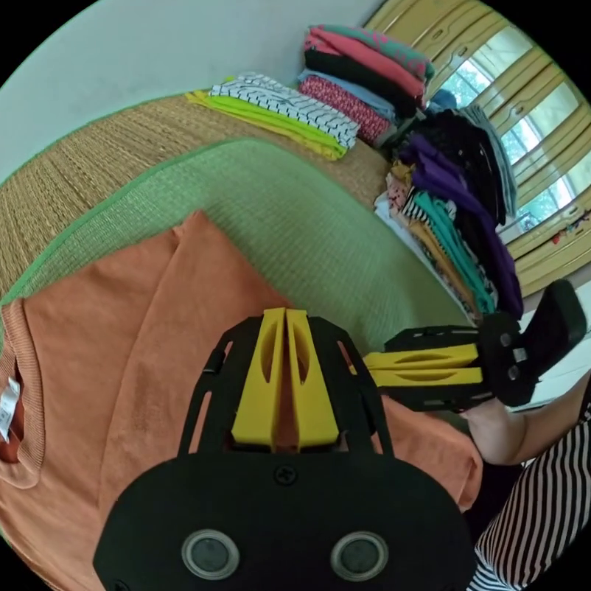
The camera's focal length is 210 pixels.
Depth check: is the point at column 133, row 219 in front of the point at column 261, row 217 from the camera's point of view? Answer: yes
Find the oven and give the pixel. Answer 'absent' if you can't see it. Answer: absent
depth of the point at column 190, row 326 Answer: 0.162 m
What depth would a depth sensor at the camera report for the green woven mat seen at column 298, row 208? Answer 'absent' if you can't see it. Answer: 0.288 m
